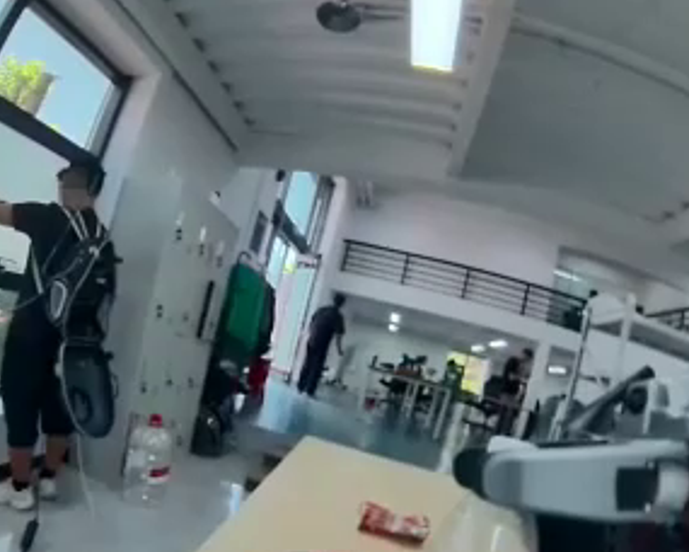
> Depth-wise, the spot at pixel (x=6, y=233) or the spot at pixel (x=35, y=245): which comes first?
The spot at pixel (x=35, y=245)
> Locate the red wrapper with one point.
(x=392, y=526)
